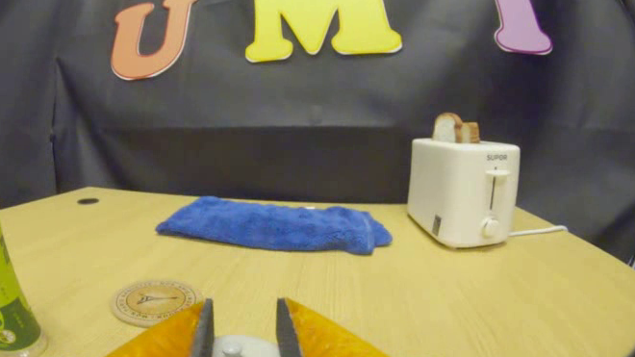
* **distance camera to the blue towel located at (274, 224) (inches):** 20.2
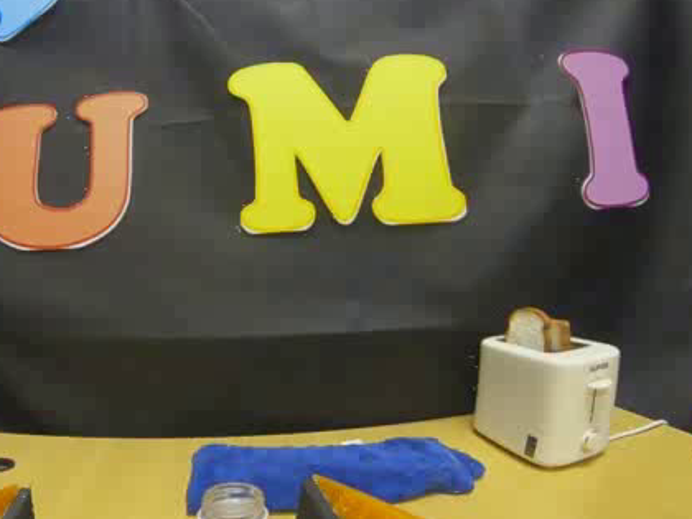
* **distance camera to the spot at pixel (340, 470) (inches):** 22.3
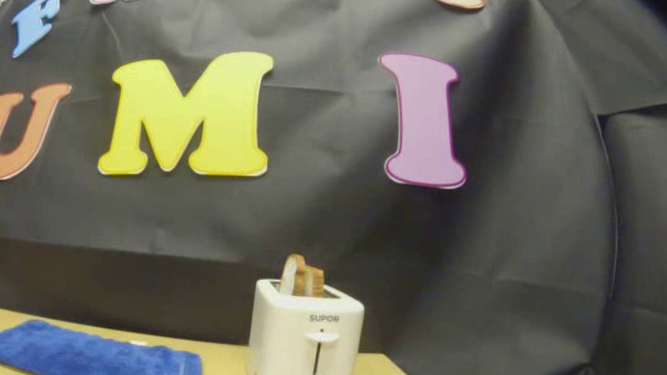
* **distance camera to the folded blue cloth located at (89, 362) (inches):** 14.8
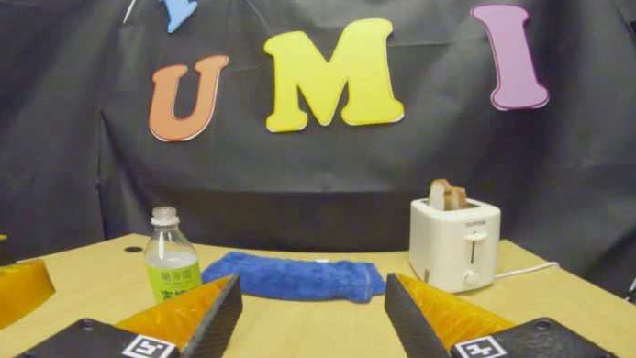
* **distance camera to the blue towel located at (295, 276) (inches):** 22.6
